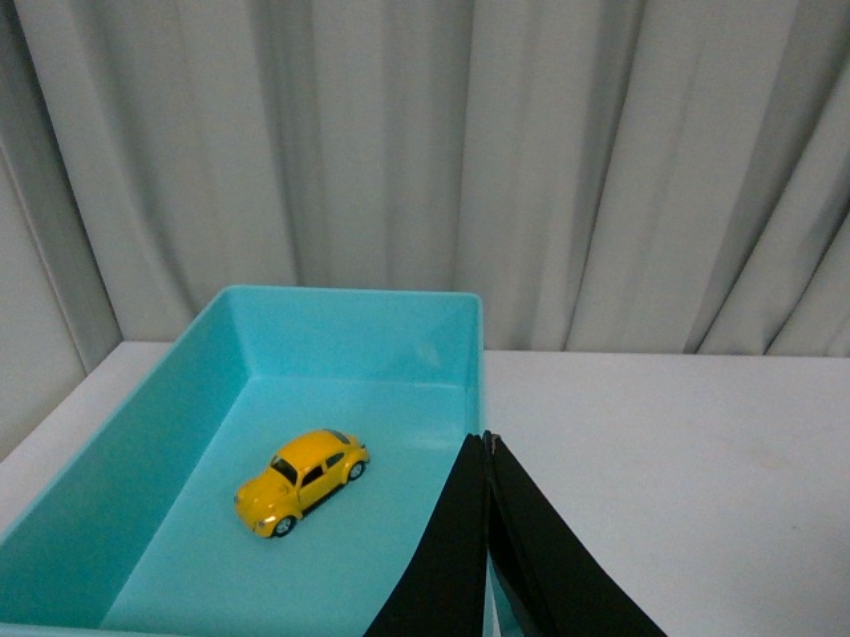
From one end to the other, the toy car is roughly 10 cm.
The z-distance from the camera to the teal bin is 35 cm.
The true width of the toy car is 5 cm.
